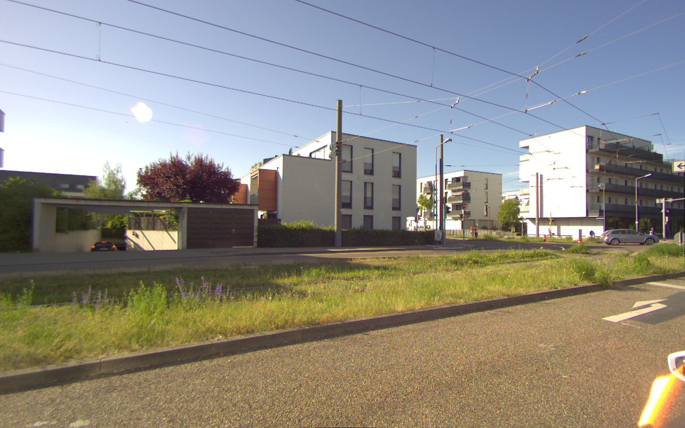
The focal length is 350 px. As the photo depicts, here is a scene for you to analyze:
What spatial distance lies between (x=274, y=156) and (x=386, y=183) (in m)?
10.5

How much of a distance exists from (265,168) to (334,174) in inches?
245

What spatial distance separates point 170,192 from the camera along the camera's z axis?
27959 mm

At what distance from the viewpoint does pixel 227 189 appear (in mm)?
28608

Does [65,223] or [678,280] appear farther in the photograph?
[65,223]

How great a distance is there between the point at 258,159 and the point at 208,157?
5252 mm

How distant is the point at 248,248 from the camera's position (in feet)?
64.6

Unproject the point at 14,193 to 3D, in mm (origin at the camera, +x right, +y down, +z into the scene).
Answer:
(-18380, -1257, 19502)

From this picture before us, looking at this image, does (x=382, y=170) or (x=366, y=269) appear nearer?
(x=366, y=269)

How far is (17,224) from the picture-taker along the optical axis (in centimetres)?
1747

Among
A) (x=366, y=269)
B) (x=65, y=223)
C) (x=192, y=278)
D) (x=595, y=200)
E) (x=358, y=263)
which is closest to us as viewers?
(x=192, y=278)

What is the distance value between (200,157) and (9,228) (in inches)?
519

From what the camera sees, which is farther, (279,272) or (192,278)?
(279,272)

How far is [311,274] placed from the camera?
9860 mm

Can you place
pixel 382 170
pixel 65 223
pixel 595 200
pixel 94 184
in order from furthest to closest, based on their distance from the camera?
pixel 595 200 → pixel 94 184 → pixel 382 170 → pixel 65 223

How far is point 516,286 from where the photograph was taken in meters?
7.14

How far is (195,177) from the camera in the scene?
88.0 feet

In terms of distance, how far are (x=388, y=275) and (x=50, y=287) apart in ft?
25.8

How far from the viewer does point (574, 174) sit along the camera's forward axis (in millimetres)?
53904

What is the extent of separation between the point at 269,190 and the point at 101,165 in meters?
37.4

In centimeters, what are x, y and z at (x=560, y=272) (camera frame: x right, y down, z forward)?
(523, 131, 854)

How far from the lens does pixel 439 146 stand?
33.8 metres

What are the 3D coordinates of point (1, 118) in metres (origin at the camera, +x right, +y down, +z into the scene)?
(-27.76, -7.61, 28.36)
